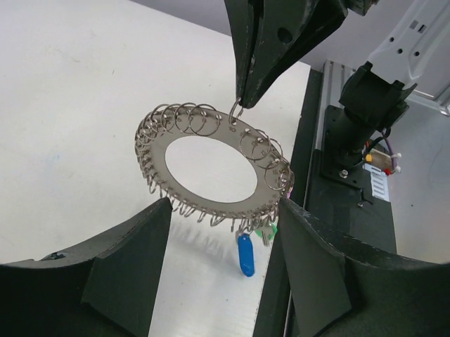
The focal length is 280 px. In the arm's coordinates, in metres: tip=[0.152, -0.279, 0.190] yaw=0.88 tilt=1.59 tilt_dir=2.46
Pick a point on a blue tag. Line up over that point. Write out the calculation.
Blue tag: at (244, 242)
Where the gripper would land: (190, 299)
Error right in the image ≈ 0.051 m
Error up in the image ≈ 0.054 m
Image right, in the arm's axes = (cos(yaw), sin(yaw)) = (cos(0.88), sin(0.88)) = (0.637, 0.771)
Image up, in the arm's axes = (-sin(yaw), cos(yaw)) = (-0.771, 0.637)
Move = error right × image right + error up × image up = 0.051 × (0.637, 0.771) + 0.054 × (-0.771, 0.637) = (-0.009, 0.074) m
Goal = tip + move = (0.152, -0.279) + (-0.009, 0.074) = (0.143, -0.205) m
Distance to move = √((-0.009)² + 0.074²) = 0.075 m
Lined up already (within 0.02 m)? 0.075 ≥ 0.02, so no
